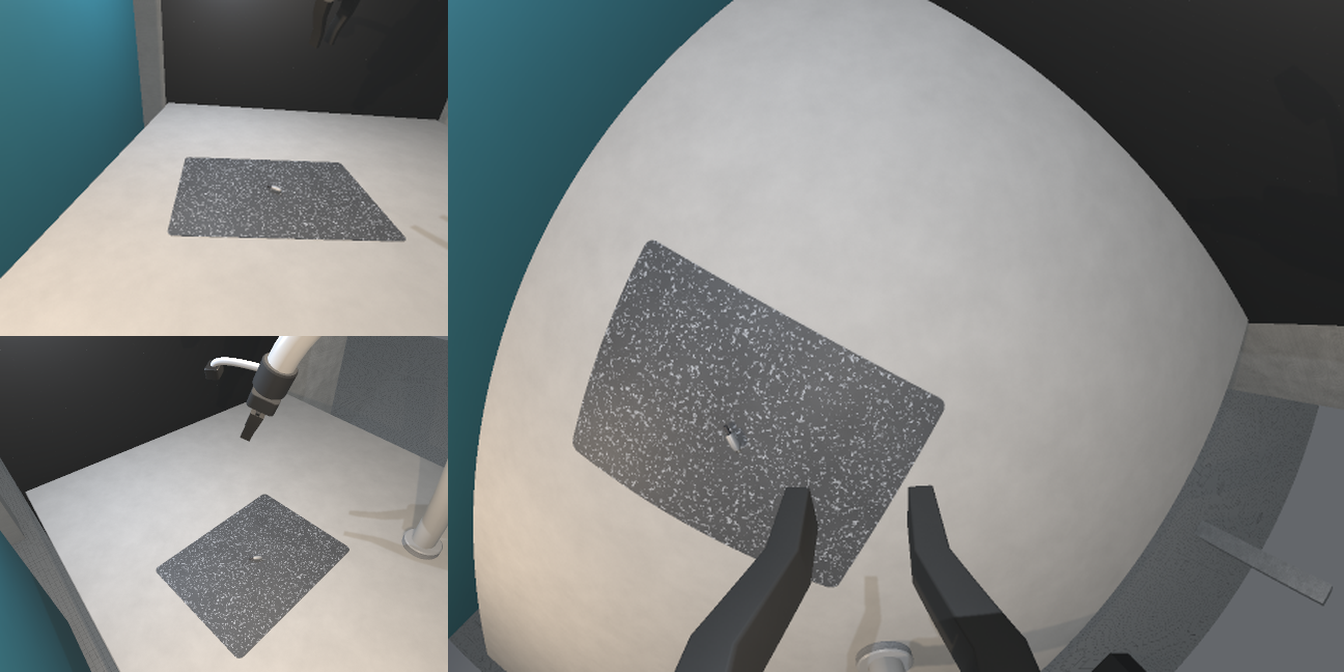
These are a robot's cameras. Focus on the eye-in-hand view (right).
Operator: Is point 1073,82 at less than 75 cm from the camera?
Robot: Yes
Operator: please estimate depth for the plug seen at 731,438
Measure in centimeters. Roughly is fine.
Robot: Maybe 37 cm.
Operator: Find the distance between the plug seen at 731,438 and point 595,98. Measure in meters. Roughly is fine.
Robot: Best guess: 0.57 m.
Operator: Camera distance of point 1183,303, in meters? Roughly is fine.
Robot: About 0.50 m from the camera.
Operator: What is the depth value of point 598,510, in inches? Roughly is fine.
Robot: About 14 in.
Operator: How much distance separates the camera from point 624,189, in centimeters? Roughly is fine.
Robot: Around 35 cm.
